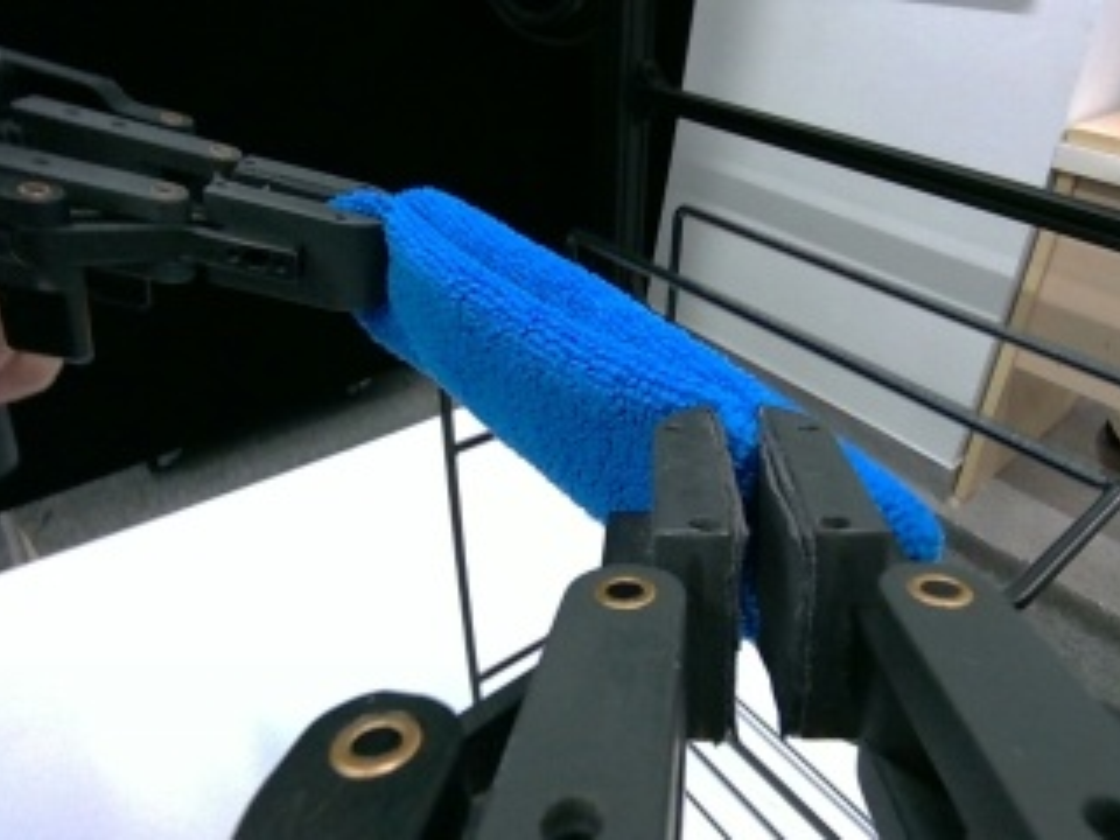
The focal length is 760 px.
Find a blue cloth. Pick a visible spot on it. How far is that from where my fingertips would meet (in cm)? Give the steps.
Where the fingertips would meet: pixel (727, 463), depth ≈ 11.2 cm
Blue cloth: pixel (551, 355), depth ≈ 13.4 cm
Ahead = object depth - fingertip depth = 13.4 - 11.2 = 2.2 cm
Right of the fingertips ≈ -2.9 cm
Down from the fingertips ≈ -1.8 cm
Distance = √(ahead² + right² + down²) = √(2.2² + (-2.9)² + (-1.8)²) = 4.1 cm
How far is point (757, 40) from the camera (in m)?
1.495
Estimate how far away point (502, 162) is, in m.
1.505
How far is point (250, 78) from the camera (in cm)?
114.9
